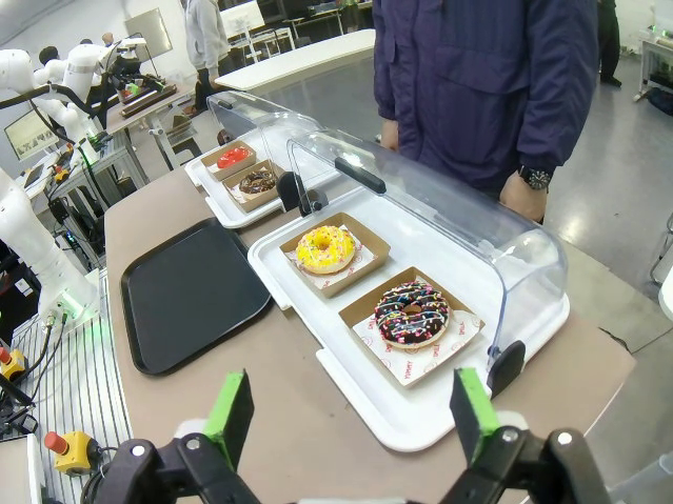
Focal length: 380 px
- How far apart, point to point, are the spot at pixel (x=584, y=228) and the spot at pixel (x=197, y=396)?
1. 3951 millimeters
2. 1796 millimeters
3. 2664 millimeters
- 2
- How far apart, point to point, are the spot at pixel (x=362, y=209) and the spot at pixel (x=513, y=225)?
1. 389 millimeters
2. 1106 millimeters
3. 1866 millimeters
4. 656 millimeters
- 1
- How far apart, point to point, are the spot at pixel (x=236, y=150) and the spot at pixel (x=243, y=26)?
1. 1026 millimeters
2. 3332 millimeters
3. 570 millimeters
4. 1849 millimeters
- 2
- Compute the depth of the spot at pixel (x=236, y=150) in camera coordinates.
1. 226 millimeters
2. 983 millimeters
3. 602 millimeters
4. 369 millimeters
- 2
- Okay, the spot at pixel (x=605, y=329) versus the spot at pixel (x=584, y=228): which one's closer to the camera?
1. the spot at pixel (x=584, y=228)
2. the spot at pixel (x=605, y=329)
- 2
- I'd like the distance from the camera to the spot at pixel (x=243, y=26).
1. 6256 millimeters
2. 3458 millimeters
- 2
